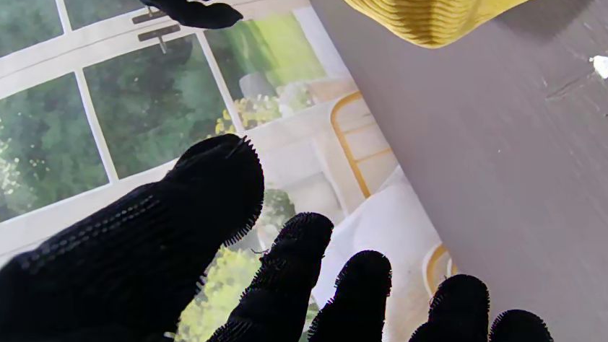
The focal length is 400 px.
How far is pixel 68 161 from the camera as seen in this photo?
1.999ft

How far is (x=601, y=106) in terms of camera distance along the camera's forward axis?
22.4cm

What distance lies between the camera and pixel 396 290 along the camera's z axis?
0.588 meters

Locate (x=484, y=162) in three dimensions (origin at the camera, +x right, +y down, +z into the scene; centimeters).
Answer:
(17.0, -0.8, 37.3)

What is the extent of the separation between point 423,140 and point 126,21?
21.03 inches

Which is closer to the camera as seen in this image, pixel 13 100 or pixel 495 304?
pixel 495 304

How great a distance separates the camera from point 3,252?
22.24 inches

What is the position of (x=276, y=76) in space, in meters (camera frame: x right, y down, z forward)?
(-0.046, -0.159, 0.657)

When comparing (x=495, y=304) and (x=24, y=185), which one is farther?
(x=24, y=185)

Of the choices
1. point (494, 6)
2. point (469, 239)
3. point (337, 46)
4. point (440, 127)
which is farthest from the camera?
point (337, 46)

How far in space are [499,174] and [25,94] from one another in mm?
693

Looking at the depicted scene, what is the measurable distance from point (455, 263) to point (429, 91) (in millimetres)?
267

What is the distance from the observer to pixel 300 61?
66.7cm

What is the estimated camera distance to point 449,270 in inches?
23.63

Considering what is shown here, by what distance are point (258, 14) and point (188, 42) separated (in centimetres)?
13.2

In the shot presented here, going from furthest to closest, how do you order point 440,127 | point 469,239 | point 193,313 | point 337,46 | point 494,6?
1. point 337,46
2. point 193,313
3. point 469,239
4. point 440,127
5. point 494,6

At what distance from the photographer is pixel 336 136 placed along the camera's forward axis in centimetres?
64.0

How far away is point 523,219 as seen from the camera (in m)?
0.349

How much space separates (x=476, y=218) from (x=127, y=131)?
1.706ft

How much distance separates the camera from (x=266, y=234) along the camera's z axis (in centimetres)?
60.7

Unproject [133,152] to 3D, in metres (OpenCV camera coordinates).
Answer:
(-0.268, -0.029, 0.620)

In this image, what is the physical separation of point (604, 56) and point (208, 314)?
0.548 m
